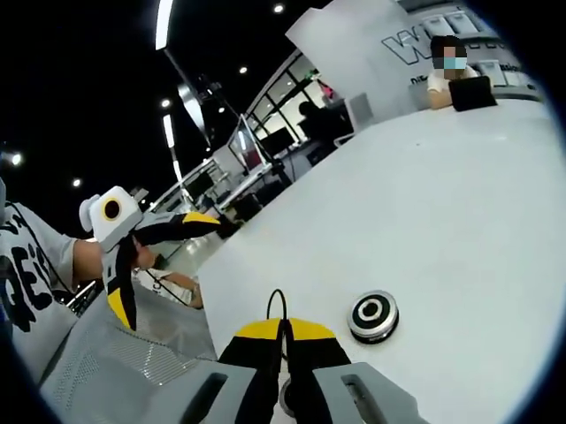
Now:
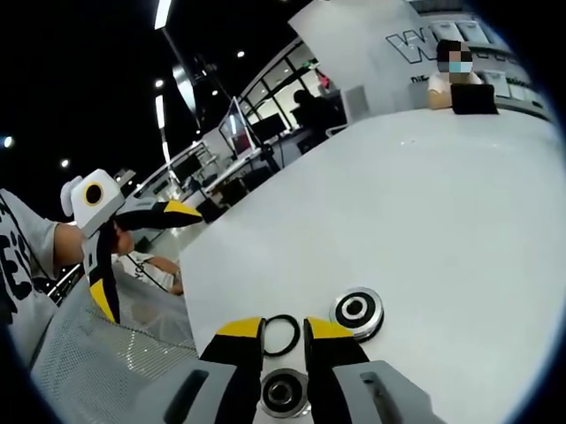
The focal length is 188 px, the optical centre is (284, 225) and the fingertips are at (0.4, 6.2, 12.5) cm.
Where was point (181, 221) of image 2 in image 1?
[201, 230]
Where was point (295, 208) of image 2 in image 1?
[309, 218]
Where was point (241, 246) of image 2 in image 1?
[259, 258]
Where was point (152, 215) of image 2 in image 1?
[171, 228]
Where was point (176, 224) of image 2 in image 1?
[196, 234]
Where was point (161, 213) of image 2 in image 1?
[180, 224]
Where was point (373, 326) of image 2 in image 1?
[389, 327]
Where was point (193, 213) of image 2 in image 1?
[213, 221]
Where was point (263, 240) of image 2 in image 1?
[280, 251]
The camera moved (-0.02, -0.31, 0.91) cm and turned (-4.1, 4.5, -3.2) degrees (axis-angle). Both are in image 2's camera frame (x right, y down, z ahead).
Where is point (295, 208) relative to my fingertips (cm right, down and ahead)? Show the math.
In image 1: (309, 218)
Lens distortion: small
Corrected for the turn = (309, 218) rotated by (4.1, -4.5, 3.2) degrees = (295, 206)
Shift in y = 206 - 208 = -2 px, too small to triangulate
Estimated depth ≈ 37.3 cm
Right of the camera = (x - centre x) × depth / focal length = (295 - 284) × 37.3 / 188 = 2.2 cm
Down from the camera = (y - centre y) × depth / focal length = (208 - 225) × 37.3 / 188 = -3.4 cm
Offset = (right, down, depth) - fingertips = (2.2, -3.4, 37.3) - (0.4, 6.2, 12.5) = (1.8, -9.6, 24.8) cm
Is that point where the fingertips would close? no
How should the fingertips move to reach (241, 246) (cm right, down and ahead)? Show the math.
In image 1: (259, 258)
Lens distortion: small
Corrected for the turn = (259, 258) rotated by (4.1, -4.5, 3.2) degrees = (243, 243)
Shift in y = 243 - 246 = -3 px, too small to triangulate
Estimated depth ≈ 35.1 cm
Right of the camera ≈ -8.3 cm
Down from the camera ≈ 4.1 cm
Offset = (right, down, depth) - fingertips = (-8.3, 4.1, 35.1) - (0.4, 6.2, 12.5) = (-8.7, -2.1, 22.6) cm
Is that point where the fingertips would close? no
